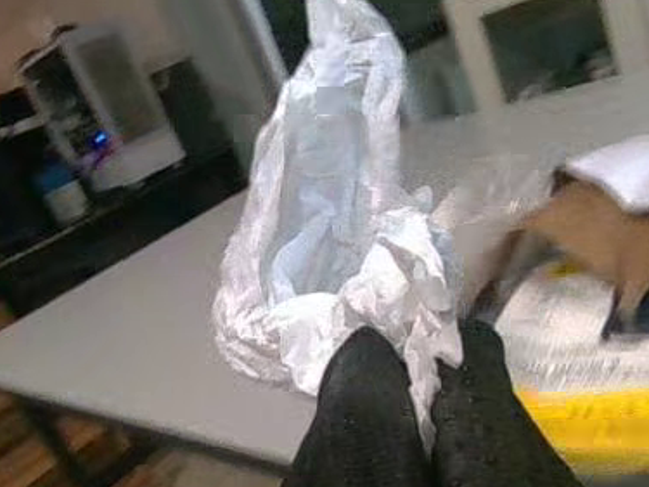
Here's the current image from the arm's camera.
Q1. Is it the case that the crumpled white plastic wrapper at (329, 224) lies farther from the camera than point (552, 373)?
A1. no

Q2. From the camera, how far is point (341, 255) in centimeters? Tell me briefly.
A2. Its depth is about 13.5 cm.

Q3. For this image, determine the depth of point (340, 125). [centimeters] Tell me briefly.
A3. 14.1 cm, roughly.

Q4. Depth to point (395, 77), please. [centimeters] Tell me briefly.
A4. About 14.2 cm.

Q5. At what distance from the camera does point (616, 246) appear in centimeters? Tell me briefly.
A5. 29.0 cm, roughly.

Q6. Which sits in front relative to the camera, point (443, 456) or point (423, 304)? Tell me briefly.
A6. Point (443, 456) is closer.

